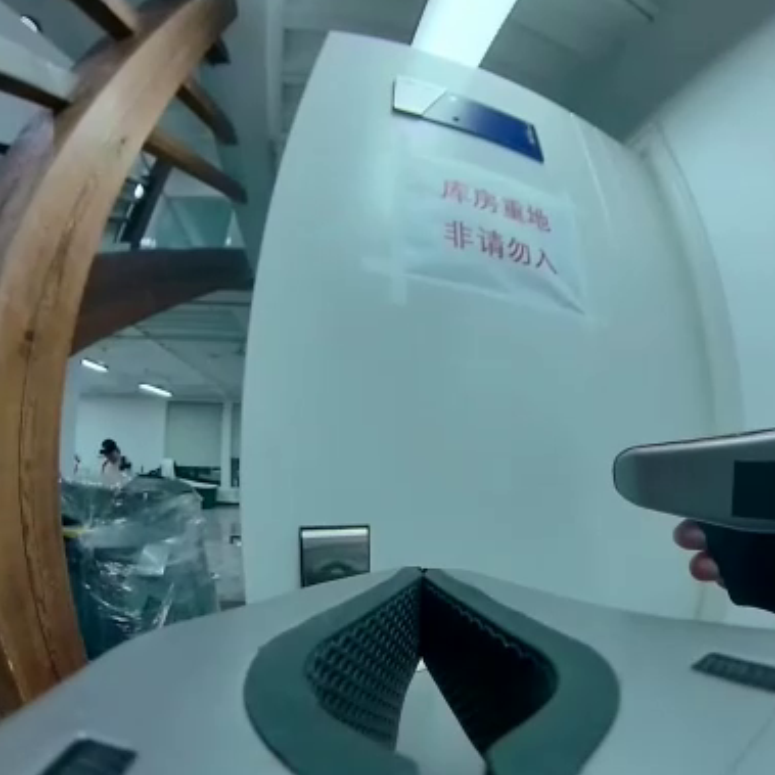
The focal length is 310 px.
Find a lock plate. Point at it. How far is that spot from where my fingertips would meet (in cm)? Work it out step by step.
Where the fingertips would meet: pixel (439, 563), depth ≈ 11.0 cm
Lock plate: pixel (334, 551), depth ≈ 28.6 cm
Forward = object depth − fingertip depth = 28.6 − 11.0 = 17.6 cm
Right of the fingertips ≈ -9.1 cm
Down from the fingertips ≈ 7.5 cm
Total distance = √(forward² + right² + down²) = √(17.6² + (-9.1)² + 7.5²) = 21.2 cm
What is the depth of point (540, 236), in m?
0.412
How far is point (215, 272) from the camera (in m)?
1.149
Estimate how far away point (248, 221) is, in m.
1.312
